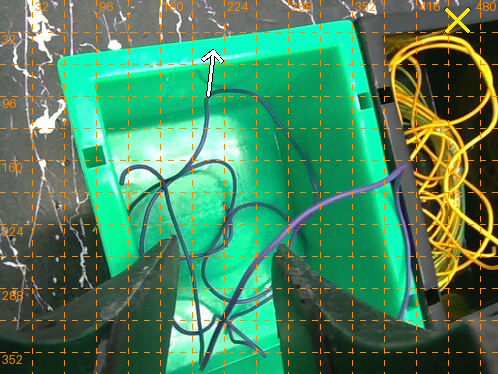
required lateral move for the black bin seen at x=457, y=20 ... right
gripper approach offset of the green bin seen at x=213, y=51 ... 2.2 in
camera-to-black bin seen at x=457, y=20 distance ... 7.3 in
